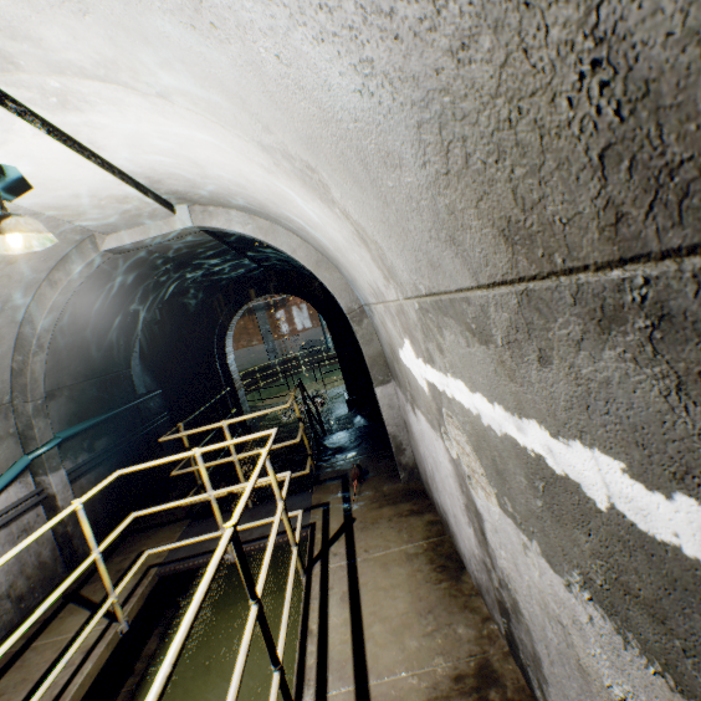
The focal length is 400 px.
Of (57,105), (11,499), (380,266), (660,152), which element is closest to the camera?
(660,152)

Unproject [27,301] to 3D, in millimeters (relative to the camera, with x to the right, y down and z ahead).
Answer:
(-3696, -556, 4443)

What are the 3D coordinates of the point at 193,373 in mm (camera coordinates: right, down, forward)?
(-4506, 673, 11187)

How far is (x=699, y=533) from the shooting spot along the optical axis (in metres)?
0.64

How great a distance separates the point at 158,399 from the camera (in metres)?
9.10

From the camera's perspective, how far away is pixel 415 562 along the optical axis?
11.2ft

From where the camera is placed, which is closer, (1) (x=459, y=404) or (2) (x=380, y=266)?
(1) (x=459, y=404)

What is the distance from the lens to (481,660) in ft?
7.85

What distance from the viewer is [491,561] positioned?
2.22m

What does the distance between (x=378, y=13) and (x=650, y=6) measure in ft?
1.45

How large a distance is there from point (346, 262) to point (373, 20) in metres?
2.71

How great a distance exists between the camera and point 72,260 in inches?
176

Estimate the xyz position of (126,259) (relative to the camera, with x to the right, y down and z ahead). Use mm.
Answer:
(-3188, -1286, 5575)

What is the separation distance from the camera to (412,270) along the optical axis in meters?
1.57

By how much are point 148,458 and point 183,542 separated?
3.67m

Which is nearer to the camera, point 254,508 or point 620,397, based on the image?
point 620,397

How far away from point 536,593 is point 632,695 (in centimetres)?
55

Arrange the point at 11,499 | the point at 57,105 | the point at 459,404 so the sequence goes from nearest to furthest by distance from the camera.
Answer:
the point at 459,404, the point at 57,105, the point at 11,499

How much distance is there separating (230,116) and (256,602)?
8.57 feet

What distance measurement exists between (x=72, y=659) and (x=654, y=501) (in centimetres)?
456

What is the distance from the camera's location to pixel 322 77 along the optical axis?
3.20 ft

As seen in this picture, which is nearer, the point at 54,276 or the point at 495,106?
the point at 495,106

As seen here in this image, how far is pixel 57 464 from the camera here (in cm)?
484
